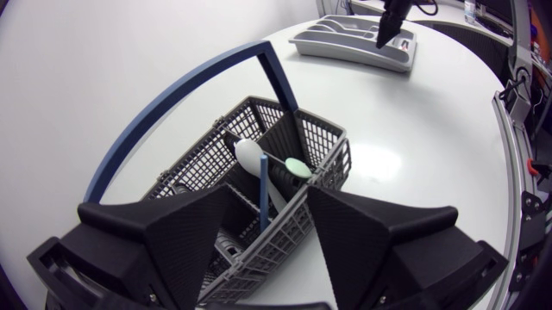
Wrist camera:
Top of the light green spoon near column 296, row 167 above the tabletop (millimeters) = 136
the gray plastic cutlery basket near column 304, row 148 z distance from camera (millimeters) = 260
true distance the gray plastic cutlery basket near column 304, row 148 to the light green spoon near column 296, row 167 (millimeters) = 110
